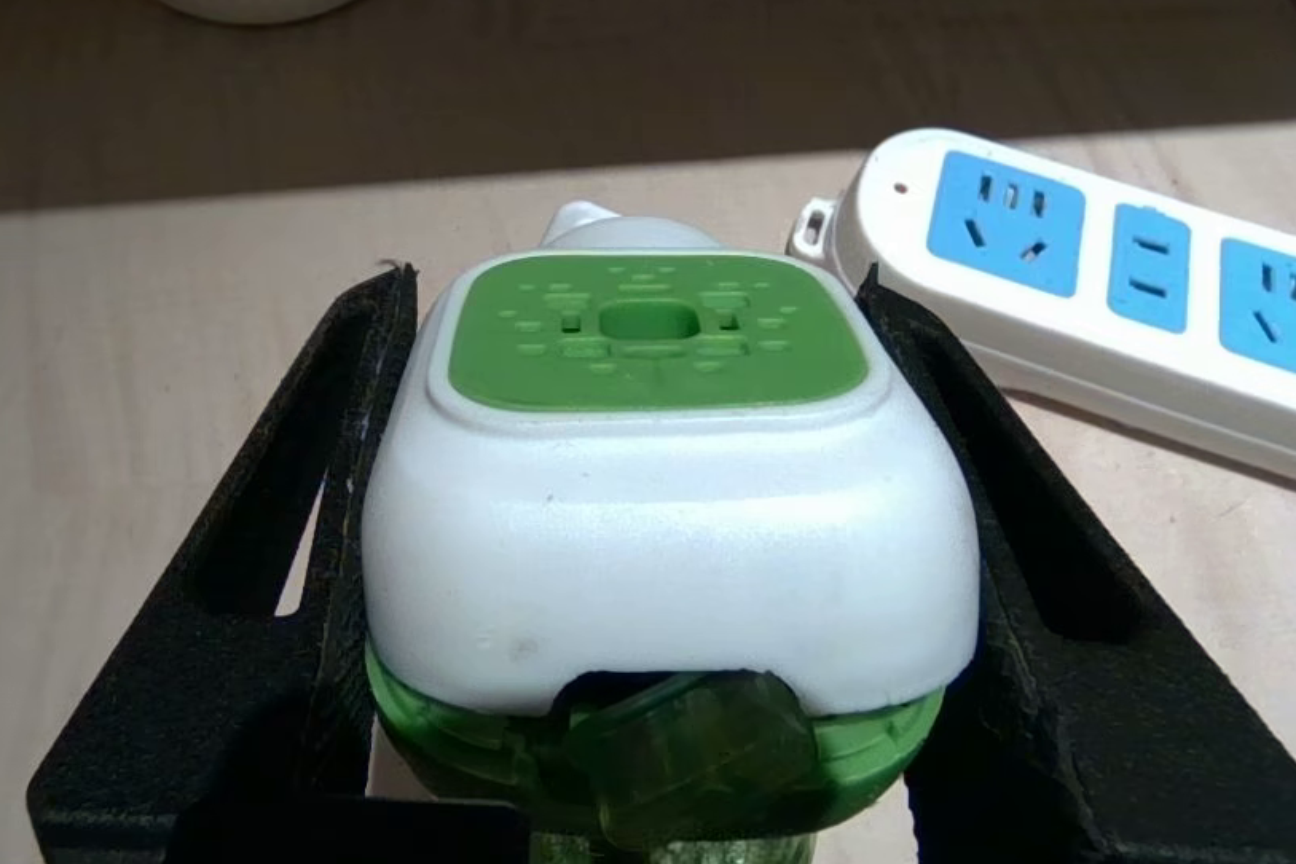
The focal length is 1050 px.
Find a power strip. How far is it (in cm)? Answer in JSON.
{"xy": [1196, 316], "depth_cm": 22.9}
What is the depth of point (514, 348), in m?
0.086
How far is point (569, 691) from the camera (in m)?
0.076
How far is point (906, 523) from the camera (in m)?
0.075
